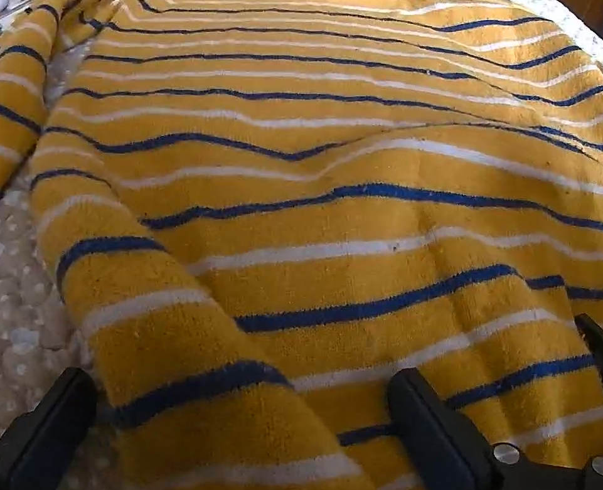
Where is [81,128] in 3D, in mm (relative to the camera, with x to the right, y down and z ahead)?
(-96, -54, 147)

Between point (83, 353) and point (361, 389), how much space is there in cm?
8.4

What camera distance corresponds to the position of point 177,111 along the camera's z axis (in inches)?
6.45

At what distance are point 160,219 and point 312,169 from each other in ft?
0.201

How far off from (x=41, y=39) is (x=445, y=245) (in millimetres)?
233

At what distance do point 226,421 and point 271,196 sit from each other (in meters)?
0.082

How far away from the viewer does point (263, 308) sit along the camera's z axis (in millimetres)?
113

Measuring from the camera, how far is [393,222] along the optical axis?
0.449 feet

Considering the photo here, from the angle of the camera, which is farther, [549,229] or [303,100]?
[303,100]

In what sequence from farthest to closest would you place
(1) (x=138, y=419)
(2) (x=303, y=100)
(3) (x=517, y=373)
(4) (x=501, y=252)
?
(2) (x=303, y=100) → (4) (x=501, y=252) → (3) (x=517, y=373) → (1) (x=138, y=419)

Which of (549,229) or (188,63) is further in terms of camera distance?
(188,63)

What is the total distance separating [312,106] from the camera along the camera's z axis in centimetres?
17.9

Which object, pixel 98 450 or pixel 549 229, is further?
pixel 549 229

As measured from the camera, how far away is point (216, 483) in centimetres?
7.1

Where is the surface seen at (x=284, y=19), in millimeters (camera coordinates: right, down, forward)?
(-7, -162, 243)

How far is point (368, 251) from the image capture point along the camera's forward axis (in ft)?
0.422

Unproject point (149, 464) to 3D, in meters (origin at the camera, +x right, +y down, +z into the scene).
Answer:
(-0.033, 0.050, 0.072)

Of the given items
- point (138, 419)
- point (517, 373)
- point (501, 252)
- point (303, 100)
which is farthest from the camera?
point (303, 100)

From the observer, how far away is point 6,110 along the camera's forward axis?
14.1 cm

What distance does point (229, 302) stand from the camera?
4.41 inches

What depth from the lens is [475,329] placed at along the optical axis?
0.118 metres

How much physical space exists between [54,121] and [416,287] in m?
0.167

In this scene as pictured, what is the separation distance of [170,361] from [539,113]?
0.263m
